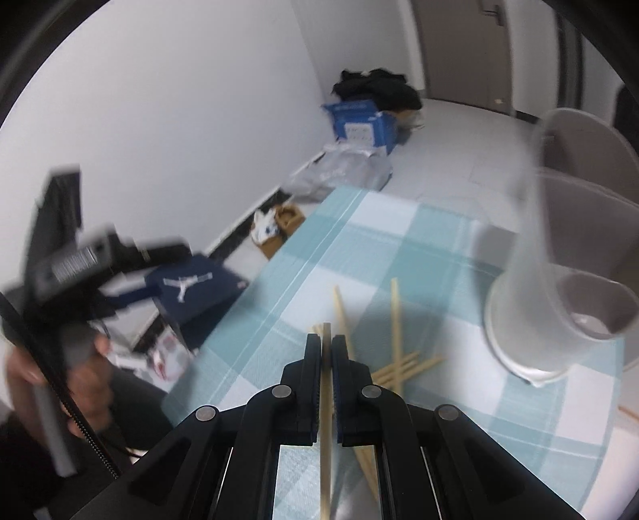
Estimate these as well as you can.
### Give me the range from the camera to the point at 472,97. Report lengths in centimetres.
158.8 centimetres.

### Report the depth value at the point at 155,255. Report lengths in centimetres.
13.2 centimetres.

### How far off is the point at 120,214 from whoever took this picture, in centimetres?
61.3 centimetres.

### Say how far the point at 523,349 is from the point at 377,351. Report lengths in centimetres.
12.1 centimetres.

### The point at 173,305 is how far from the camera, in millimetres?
597 millimetres.

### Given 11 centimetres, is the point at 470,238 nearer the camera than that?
Nope.

